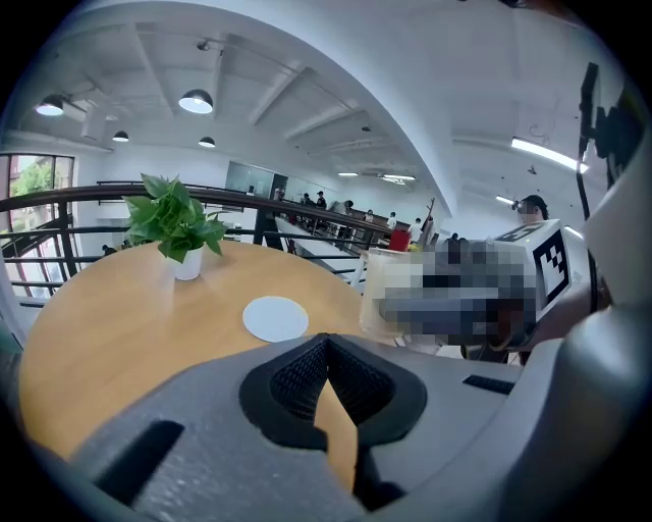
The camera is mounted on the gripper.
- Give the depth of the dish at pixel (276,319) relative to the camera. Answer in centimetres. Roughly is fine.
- About 33 centimeters from the camera.
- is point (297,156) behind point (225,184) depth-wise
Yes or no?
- Yes.
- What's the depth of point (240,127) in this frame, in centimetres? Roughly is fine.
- 409 centimeters from the camera.
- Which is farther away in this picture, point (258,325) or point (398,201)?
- Looks like point (398,201).
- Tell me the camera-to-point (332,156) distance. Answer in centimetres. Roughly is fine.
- 576 centimeters or so.
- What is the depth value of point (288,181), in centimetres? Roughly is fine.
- Estimated at 584 centimeters.
